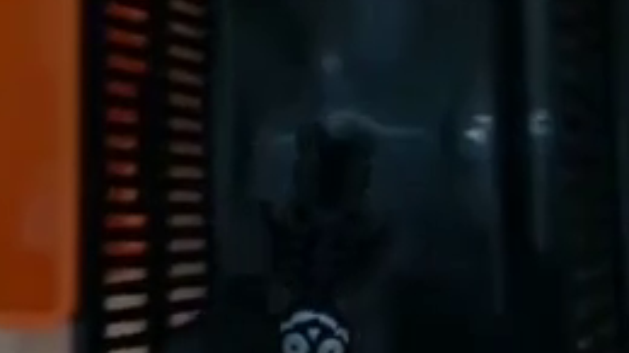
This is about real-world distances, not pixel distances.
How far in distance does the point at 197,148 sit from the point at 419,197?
66 mm

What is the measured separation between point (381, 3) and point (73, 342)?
0.12 metres

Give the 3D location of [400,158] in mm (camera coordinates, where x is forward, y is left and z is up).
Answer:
(218, -23, 5)

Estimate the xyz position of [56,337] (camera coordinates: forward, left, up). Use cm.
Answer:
(25.2, 8.5, -5.3)

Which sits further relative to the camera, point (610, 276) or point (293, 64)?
point (293, 64)

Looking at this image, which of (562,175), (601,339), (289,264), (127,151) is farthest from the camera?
(289,264)

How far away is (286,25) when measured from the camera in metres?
0.23

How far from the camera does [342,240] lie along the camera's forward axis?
8.74 inches

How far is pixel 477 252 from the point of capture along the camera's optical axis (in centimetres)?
21.0

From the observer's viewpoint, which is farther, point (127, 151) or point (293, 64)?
point (293, 64)

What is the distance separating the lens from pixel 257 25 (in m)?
0.23

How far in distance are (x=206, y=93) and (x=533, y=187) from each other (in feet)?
0.36

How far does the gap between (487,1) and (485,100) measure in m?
0.03

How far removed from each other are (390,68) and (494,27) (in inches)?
1.15

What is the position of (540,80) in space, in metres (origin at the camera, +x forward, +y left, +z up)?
(0.150, -0.041, 0.018)

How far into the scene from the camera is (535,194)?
0.505 feet

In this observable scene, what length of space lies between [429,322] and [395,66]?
13.7cm

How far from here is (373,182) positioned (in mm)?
220

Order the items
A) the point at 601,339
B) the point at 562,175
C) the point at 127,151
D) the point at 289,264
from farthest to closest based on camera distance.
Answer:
the point at 289,264 → the point at 127,151 → the point at 601,339 → the point at 562,175

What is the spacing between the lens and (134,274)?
0.21m

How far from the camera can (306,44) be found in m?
0.23

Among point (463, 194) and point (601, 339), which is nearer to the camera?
point (601, 339)

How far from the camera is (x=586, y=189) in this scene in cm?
17.0
